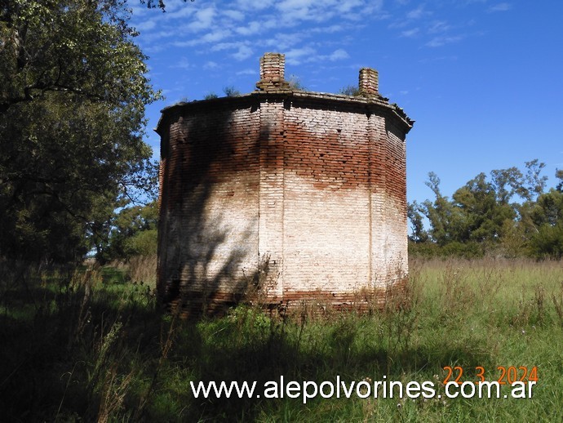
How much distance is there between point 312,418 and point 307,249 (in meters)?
5.33

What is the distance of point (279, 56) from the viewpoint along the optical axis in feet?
32.2

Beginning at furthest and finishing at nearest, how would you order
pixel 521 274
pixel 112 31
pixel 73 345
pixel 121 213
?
pixel 121 213 → pixel 521 274 → pixel 112 31 → pixel 73 345

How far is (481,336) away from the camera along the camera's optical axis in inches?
233

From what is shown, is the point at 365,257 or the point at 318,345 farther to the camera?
the point at 365,257

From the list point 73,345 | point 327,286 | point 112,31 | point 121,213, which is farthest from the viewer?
point 121,213

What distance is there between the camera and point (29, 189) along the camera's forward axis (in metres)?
18.9

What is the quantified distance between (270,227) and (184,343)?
3.25 metres

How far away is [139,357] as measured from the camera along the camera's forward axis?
18.9 ft

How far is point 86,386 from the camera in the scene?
15.3ft

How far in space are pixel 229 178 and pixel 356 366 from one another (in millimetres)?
6015

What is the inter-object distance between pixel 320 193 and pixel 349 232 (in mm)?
1162

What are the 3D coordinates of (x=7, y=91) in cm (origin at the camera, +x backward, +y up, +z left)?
(-1220, 360, 824)

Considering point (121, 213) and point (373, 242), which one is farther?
point (121, 213)

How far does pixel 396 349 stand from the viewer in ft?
18.7

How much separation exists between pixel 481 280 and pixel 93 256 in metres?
30.6

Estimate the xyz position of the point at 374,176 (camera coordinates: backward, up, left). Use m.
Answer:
(-9.95, 0.85, -2.27)

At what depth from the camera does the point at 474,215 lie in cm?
3847

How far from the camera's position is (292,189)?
9.38m

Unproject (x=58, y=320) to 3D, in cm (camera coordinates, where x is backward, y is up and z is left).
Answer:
(-608, -164, 335)

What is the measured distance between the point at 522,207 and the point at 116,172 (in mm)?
45642

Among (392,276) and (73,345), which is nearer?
(73,345)

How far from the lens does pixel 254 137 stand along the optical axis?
9617 mm
